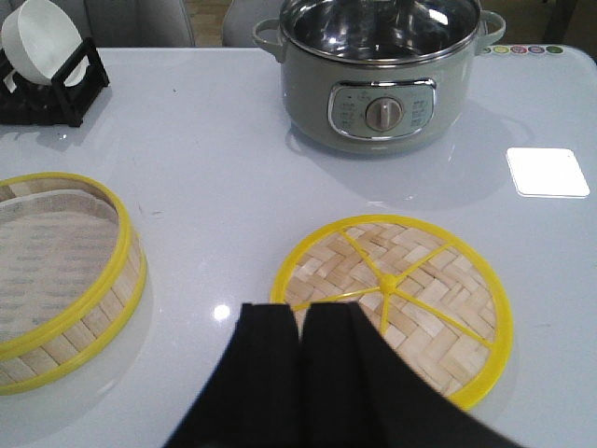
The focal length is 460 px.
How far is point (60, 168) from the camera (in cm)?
61.7
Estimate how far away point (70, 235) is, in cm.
49.1
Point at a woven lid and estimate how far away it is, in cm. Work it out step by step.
Position in the image: (432, 296)
Edges: (301, 242), (509, 347)
Apparent size = √((509 - 301)² + (347 - 242)²) = 233 px
True size ≈ 21.4 cm
Distance = focal length · true size / apparent size = 460 · 21.4 / 233 = 42.2 cm
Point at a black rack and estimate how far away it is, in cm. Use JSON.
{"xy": [34, 103], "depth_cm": 67.7}
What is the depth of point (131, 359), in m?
0.425
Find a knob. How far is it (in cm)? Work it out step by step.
Position in the image: (384, 114)
Edges: (366, 114), (402, 114)
Apparent size = 402 - 366 = 36 px
True size ≈ 4.1 cm
Distance = focal length · true size / apparent size = 460 · 4.1 / 36 = 52.4 cm
